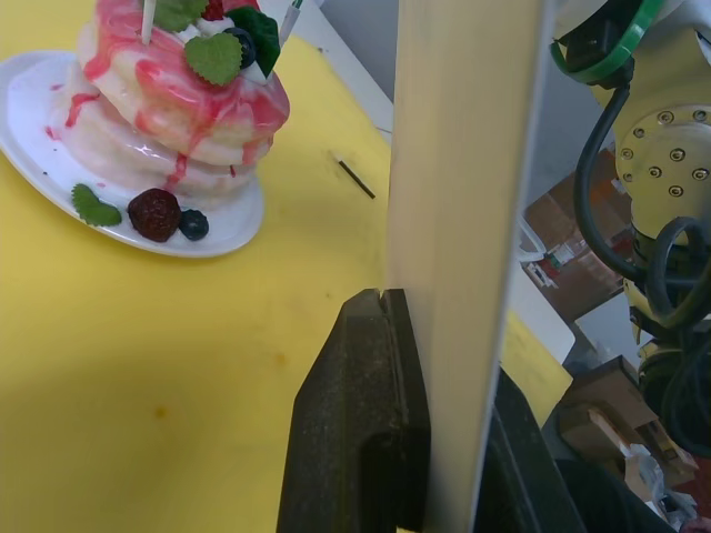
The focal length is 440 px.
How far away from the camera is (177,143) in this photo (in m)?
0.167

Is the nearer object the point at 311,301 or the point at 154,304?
the point at 154,304

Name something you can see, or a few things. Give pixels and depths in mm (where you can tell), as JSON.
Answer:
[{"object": "box", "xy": [467, 222]}, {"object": "short dark match", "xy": [356, 179], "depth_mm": 373}]

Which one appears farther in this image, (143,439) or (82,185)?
(82,185)

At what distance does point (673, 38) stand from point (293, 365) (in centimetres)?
21.3

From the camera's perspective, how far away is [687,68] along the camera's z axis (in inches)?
7.32

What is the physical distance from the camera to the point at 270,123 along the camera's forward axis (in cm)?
18.8

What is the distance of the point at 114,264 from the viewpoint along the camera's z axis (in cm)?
16.7

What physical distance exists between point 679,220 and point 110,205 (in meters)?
0.247

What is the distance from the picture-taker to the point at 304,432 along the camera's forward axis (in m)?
0.060

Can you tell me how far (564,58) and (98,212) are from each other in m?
0.194

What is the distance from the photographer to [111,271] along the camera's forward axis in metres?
0.164

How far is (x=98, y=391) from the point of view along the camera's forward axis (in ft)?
0.437

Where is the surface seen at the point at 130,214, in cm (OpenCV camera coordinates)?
(-8.7, -2.0, 16.9)

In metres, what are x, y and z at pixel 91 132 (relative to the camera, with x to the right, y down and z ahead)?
(-0.100, -0.050, 0.164)

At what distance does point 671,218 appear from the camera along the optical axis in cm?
21.1

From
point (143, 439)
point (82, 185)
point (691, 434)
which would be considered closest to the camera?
point (143, 439)

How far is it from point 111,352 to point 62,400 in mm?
21
